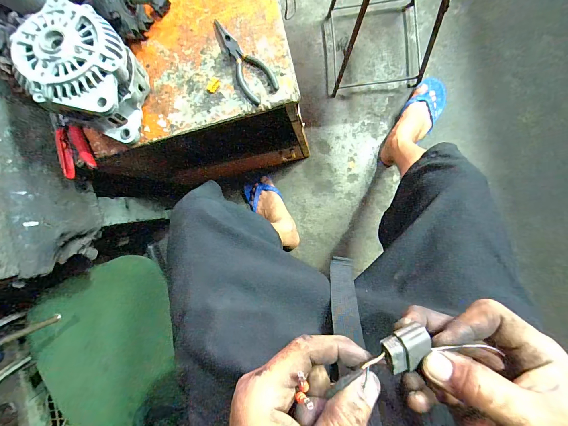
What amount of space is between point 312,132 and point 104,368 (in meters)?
0.899

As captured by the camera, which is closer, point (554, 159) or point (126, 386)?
point (126, 386)

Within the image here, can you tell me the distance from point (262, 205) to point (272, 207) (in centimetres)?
3.9

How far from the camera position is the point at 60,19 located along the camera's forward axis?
0.370 meters

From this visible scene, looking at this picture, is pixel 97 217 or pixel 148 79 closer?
pixel 148 79

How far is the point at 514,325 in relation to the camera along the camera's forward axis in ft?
0.605

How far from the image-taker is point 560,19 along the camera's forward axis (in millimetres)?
867

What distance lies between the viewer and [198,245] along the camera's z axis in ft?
1.312

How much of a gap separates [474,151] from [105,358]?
1236mm

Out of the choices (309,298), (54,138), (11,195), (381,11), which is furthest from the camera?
(381,11)

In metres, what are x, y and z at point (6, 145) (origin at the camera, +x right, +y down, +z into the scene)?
(-0.443, -0.107, 0.453)

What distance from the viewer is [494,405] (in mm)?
153

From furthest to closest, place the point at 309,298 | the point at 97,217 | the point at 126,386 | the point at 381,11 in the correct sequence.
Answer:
the point at 381,11 → the point at 126,386 → the point at 97,217 → the point at 309,298

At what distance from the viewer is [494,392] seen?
0.512 feet

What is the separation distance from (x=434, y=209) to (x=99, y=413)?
94.4cm

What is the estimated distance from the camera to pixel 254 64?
45.3 cm

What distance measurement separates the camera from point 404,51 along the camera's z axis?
89.6 centimetres

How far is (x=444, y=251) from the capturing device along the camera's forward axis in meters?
0.374

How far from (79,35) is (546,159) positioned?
49.07 inches

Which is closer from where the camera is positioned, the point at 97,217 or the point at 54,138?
the point at 54,138

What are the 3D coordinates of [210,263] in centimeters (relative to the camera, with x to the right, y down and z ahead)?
(-9.9, 6.8, 38.4)

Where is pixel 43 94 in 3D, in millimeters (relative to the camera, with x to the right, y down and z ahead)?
(-298, -147, 353)

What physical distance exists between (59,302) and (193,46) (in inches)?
27.42
